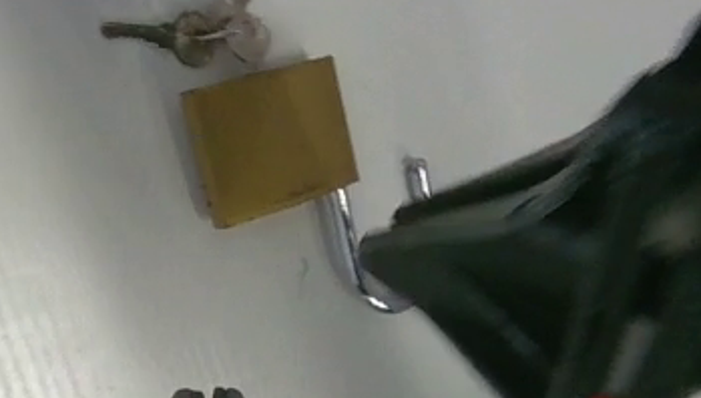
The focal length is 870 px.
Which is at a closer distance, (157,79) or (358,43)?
(157,79)

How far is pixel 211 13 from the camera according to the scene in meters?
0.324

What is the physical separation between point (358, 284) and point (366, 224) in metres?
0.025

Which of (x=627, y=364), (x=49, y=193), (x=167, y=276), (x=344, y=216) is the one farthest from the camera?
(x=344, y=216)

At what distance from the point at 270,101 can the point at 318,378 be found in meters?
0.112

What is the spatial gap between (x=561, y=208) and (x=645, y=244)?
2.7 cm

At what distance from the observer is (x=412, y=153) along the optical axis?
0.386m

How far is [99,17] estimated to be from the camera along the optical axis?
29.4 cm

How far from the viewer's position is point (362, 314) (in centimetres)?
36.5

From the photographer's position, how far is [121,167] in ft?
0.973

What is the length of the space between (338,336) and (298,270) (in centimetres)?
3.4

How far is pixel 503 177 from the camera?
0.829 ft

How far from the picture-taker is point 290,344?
340 mm

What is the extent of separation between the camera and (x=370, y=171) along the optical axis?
0.371 meters

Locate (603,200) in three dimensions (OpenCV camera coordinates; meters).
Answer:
(0.053, 0.001, 0.198)

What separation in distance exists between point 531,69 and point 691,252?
10.89 inches

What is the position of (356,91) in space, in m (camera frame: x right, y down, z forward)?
(0.001, -0.043, 0.367)

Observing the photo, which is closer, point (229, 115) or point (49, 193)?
point (49, 193)

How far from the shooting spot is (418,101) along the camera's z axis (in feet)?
1.279

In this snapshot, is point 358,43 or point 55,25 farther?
point 358,43

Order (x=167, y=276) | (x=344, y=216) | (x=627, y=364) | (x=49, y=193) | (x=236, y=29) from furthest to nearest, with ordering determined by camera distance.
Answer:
(x=344, y=216), (x=236, y=29), (x=167, y=276), (x=49, y=193), (x=627, y=364)

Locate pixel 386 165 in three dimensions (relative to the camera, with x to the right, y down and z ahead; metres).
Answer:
(0.014, -0.013, 0.377)

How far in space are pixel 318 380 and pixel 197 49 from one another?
13.8cm
